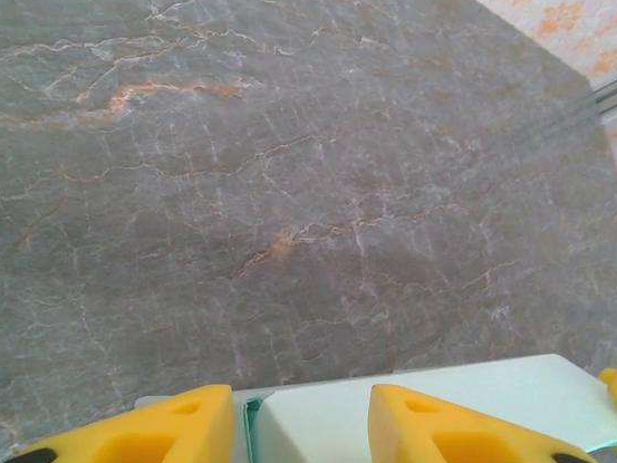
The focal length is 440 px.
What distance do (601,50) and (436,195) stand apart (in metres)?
0.459

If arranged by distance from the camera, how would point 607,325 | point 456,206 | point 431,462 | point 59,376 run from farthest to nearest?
point 607,325, point 456,206, point 59,376, point 431,462

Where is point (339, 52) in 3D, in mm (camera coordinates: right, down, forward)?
(24, -136, 338)

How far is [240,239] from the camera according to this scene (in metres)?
0.236

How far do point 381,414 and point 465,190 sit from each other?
33.0 cm

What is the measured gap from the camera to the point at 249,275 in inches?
9.14

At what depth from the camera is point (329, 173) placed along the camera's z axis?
0.291 metres

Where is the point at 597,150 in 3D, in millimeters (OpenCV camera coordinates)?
(390, -110, 603)

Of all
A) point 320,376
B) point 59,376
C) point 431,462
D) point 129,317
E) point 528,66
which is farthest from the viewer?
point 528,66

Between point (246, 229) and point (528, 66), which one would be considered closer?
point (246, 229)

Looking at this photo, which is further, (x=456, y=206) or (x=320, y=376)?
(x=456, y=206)

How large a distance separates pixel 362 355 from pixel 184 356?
10.8cm

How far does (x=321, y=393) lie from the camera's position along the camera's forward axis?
10.9 centimetres

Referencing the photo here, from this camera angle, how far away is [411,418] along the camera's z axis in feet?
0.240

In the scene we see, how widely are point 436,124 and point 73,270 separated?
0.314 meters

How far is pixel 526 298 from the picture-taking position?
38.3 cm

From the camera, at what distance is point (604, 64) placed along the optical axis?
64.4cm

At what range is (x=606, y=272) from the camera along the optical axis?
497 millimetres

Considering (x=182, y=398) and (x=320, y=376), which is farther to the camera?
(x=320, y=376)

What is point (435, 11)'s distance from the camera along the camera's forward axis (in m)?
0.452

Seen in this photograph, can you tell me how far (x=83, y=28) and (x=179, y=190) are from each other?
0.096 meters

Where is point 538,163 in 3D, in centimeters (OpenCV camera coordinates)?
(24.7, -7.3, 48.0)

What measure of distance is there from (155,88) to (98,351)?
139mm
